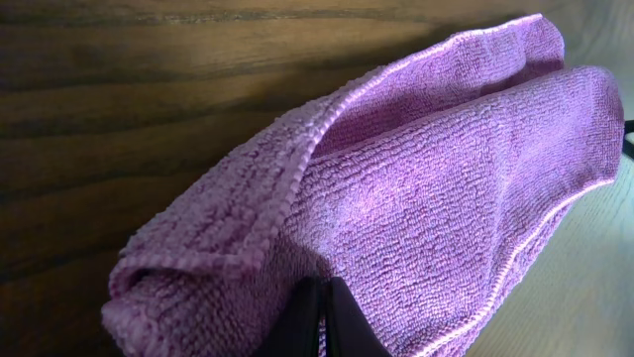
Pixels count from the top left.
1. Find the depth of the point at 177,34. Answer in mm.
I'd estimate 81 millimeters.
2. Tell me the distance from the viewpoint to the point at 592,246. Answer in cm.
It's 28.0 centimeters away.
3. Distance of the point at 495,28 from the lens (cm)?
It's about 16.7 centimeters away.
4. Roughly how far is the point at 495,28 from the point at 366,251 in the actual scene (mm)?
Close to 144 millimeters.
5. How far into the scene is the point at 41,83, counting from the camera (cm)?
It's 6.5 centimeters away.
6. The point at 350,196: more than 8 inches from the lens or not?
No.
